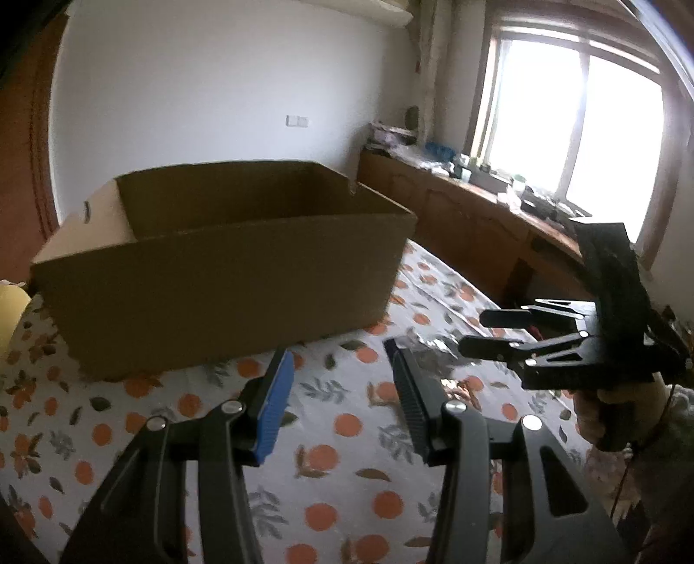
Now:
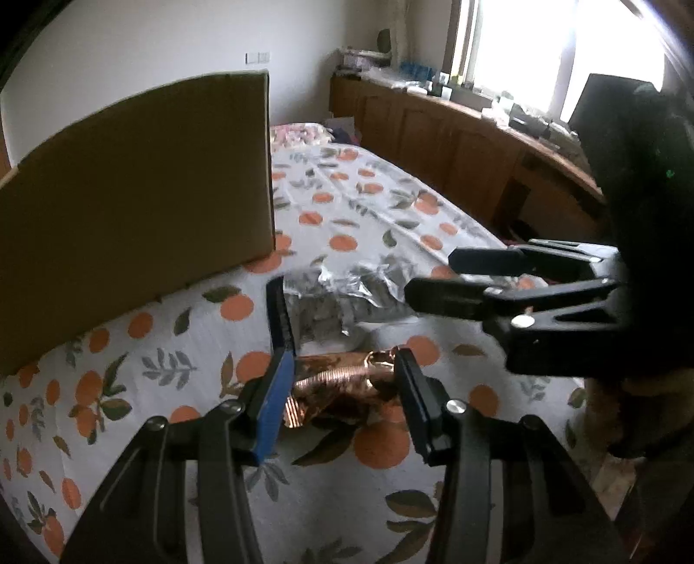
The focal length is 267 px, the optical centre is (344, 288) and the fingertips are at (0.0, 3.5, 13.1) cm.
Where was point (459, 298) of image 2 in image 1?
[493, 348]
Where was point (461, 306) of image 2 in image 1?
[494, 354]
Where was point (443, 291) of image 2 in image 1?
[482, 344]
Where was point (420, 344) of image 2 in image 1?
[472, 379]
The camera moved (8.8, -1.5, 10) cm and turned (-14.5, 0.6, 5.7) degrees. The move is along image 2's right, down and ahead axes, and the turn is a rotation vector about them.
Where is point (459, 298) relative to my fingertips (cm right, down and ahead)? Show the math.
Match in image 1: (493, 348)
Lens distortion: too large to triangulate
Estimated depth ~ 11.4 cm
Right of the camera ~ 5.3 cm
Down from the camera ~ 0.5 cm
Offset = (right, down, depth) - fingertips = (5.3, 0.5, 11.4) - (0.0, 3.5, 13.1) = (5.3, -3.0, -1.7) cm
Is that point where the fingertips would close? no
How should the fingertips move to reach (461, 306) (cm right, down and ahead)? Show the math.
Match in image 1: (494, 354)
Lens distortion: too large to triangulate
Estimated depth ~ 11.2 cm
Right of the camera ~ 5.3 cm
Down from the camera ~ 0.8 cm
Offset = (right, down, depth) - fingertips = (5.3, 0.8, 11.2) - (0.0, 3.5, 13.1) = (5.3, -2.7, -1.9) cm
Is that point where the fingertips would close? no
